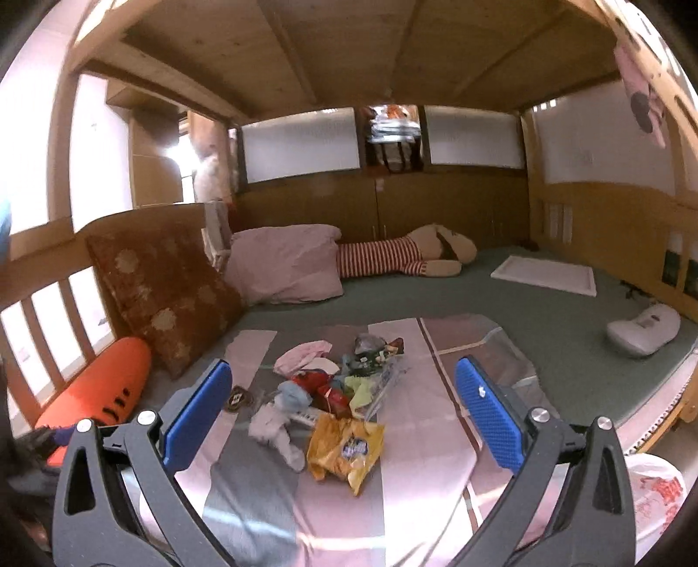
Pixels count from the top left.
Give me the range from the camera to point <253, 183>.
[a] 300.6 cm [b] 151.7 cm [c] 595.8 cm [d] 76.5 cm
[b] 151.7 cm

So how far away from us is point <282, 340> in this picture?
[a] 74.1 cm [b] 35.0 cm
[a] 74.1 cm

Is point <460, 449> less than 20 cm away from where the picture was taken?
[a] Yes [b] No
[b] No

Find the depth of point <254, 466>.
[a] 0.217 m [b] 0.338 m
[b] 0.338 m

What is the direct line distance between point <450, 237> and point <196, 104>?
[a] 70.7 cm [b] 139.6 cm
[b] 139.6 cm

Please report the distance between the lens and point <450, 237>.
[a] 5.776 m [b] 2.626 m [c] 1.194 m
[c] 1.194 m

